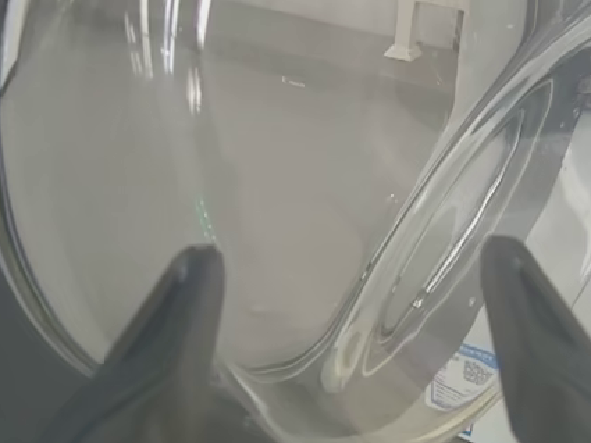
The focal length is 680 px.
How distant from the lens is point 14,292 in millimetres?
200

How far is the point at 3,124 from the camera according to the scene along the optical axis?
177 millimetres

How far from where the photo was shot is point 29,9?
0.166 m

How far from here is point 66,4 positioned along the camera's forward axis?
0.171 meters

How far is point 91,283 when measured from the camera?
0.210m

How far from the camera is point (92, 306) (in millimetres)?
213

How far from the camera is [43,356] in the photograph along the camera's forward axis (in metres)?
0.216
